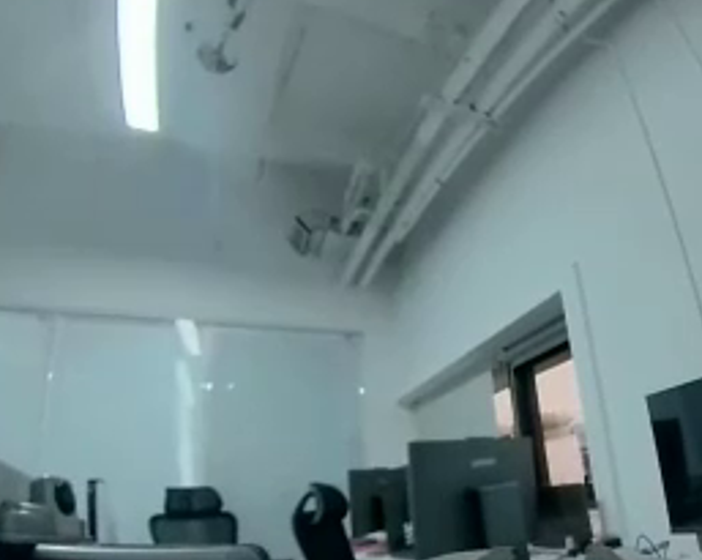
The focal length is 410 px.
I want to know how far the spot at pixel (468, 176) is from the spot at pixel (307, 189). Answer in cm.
192.3 centimeters

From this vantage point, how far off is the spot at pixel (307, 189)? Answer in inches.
166.8 inches

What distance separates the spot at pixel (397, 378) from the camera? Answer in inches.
142.4 inches

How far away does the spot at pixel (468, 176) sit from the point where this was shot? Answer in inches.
107.1 inches

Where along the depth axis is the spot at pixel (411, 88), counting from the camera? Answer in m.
2.913 meters

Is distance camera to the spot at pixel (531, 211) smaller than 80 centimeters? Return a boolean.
false

